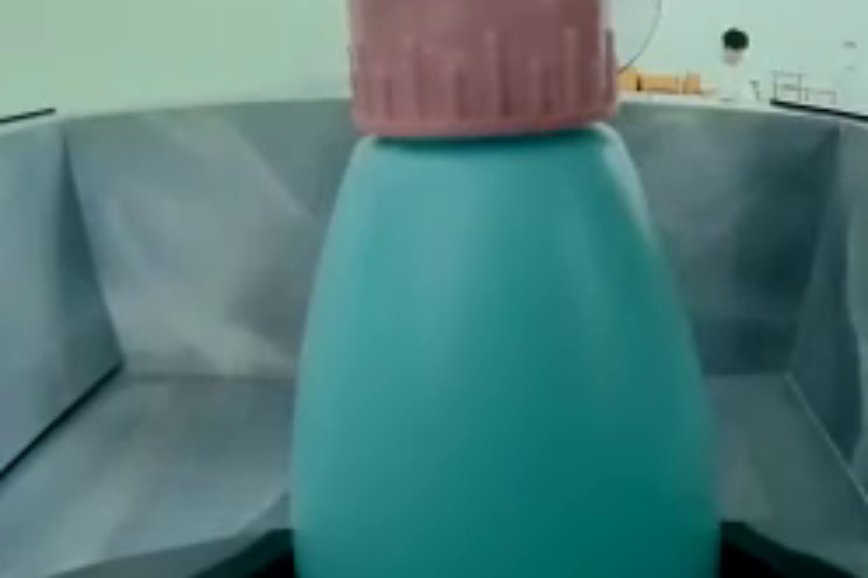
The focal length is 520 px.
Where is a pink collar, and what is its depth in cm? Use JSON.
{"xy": [477, 57], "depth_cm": 5.3}
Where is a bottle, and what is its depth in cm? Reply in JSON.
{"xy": [509, 467], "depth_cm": 5.6}
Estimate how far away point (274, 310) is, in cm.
24.4
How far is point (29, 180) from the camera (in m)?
0.192
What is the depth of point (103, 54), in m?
0.685
